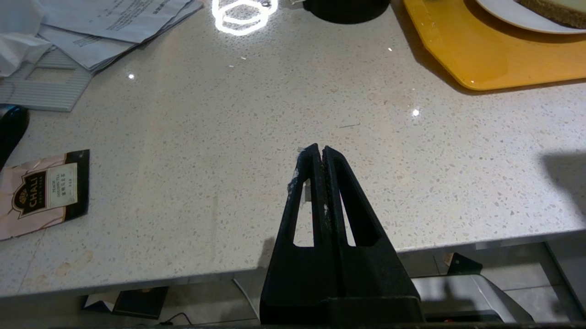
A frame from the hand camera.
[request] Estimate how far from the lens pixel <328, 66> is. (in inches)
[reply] 15.9in
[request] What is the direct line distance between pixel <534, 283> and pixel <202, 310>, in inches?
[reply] 46.5in
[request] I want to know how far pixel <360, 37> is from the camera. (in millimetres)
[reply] 433mm
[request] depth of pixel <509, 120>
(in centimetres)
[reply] 34.3cm
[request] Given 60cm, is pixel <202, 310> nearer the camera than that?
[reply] No
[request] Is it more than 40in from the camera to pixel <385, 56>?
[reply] No
